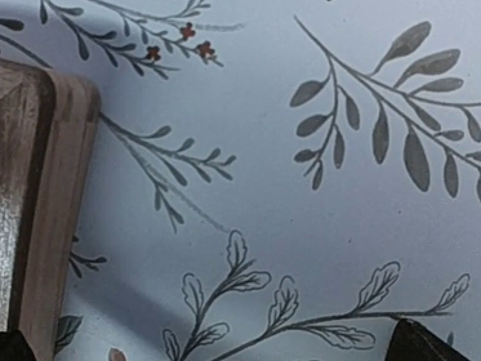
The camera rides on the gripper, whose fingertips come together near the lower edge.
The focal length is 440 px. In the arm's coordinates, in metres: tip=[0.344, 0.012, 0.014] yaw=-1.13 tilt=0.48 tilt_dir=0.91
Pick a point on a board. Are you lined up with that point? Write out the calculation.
Board: pixel (7, 126)
Going straight down, the gripper lands at: (218, 335)
Gap right in the picture ≈ -0.042 m
Gap up in the picture ≈ 0.055 m
Picture right, in the arm's axes = (cos(yaw), sin(yaw)) = (cos(-1.13), sin(-1.13)) = (0.427, -0.904)
Picture up, in the arm's axes = (-sin(yaw), cos(yaw)) = (0.904, 0.427)
Move = gap right × picture right + gap up × picture up = -0.042 × (0.427, -0.904) + 0.055 × (0.904, 0.427) = (0.032, 0.061) m
New position = tip + move = (0.344, 0.012) + (0.032, 0.061) = (0.376, 0.073) m
Length of the move = √(0.032² + 0.061²) = 0.069 m
Lined up (within 0.02 m)? 0.069 ≥ 0.02, so no
